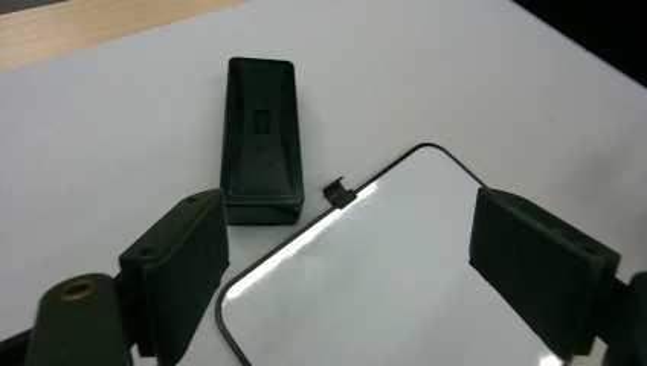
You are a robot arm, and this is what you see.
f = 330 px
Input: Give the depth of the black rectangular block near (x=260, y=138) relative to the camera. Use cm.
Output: Depth: 21.3 cm.
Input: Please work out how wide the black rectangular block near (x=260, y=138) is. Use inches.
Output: Probably around 1.8 in.
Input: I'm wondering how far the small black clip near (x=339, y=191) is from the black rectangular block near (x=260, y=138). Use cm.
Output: Straight line: 6.5 cm.
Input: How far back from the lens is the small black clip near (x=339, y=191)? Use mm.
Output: Depth: 230 mm.
